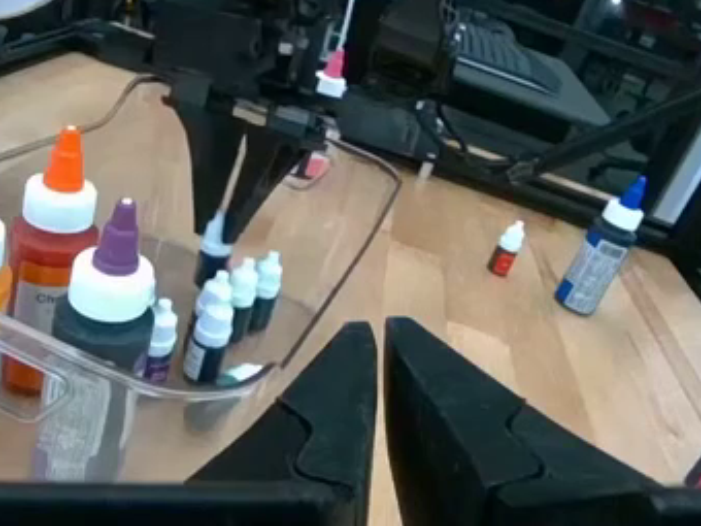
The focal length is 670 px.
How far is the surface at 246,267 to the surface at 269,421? The distance is about 277 millimetres.
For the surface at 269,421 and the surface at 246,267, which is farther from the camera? The surface at 246,267 is deeper.
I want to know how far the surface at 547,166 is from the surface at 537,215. That's roughly 64 millimetres.
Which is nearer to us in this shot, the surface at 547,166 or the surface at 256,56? The surface at 256,56, I think.
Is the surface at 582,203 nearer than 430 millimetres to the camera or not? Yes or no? No
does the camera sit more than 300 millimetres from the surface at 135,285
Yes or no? No
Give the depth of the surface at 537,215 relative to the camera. Estimated at 765 millimetres.
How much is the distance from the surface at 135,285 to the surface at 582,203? roughly 675 millimetres
